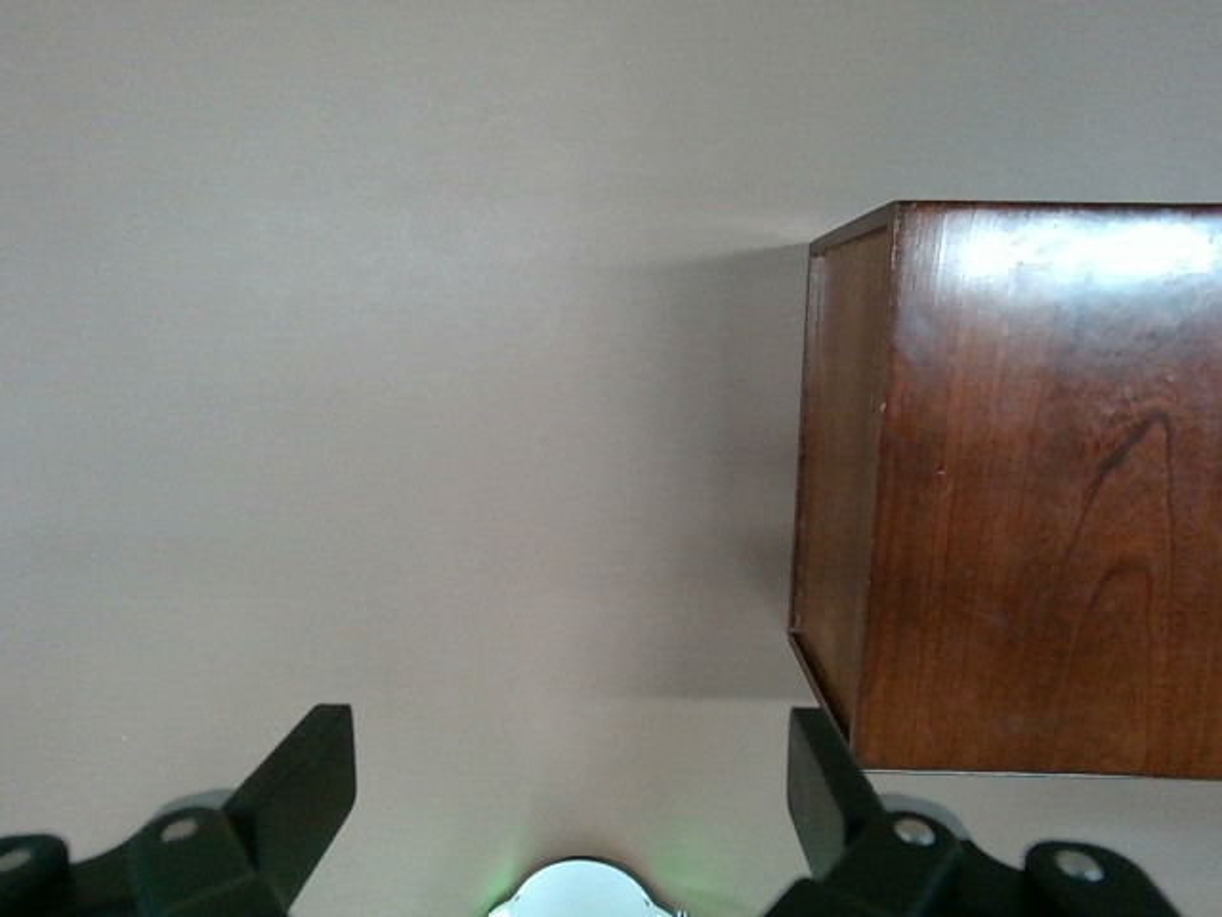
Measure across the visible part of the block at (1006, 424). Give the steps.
True size ≈ 34.0 cm
Edge pixels: (1006, 203), (1006, 770)
Apparent size = 770 − 203 = 567 px
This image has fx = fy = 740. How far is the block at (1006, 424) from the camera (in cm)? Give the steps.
Distance from the camera = focal length × true size / apparent size = 740 × 34.0 / 567 = 44.4 cm
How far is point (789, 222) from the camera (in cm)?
60.9
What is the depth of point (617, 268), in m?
0.62
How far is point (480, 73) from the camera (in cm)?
59.6
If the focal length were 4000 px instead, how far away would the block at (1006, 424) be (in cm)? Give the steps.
Distance from the camera = focal length × true size / apparent size = 4000 × 34.0 / 567 = 239.9 cm
